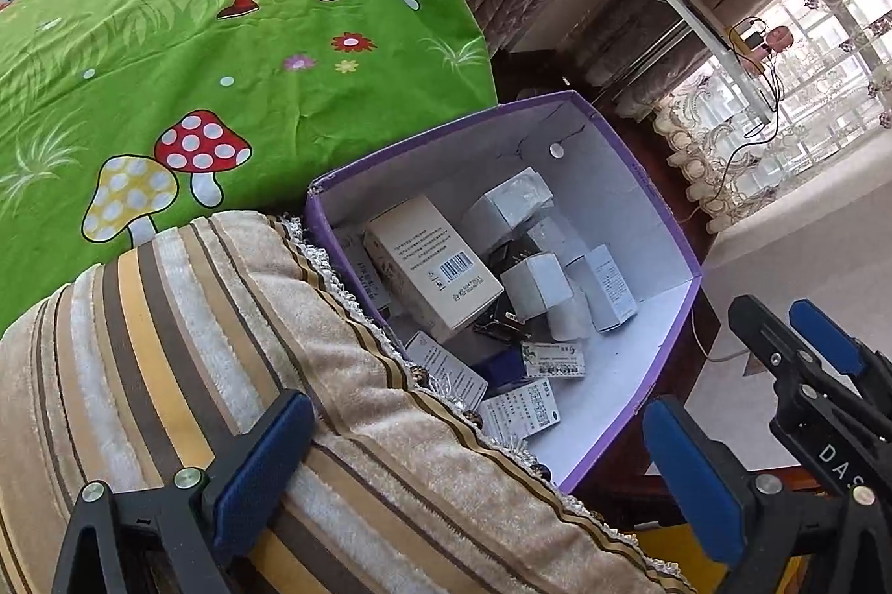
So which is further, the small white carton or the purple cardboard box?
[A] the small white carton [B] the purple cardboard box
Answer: [B] the purple cardboard box
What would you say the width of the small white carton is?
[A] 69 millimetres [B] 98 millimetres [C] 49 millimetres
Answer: [C] 49 millimetres
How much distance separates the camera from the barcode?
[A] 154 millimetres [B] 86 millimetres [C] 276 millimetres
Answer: [C] 276 millimetres
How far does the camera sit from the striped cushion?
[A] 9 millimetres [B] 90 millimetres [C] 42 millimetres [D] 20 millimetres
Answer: [B] 90 millimetres
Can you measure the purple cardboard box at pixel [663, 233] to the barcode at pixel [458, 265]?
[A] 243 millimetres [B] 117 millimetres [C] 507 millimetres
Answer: [A] 243 millimetres
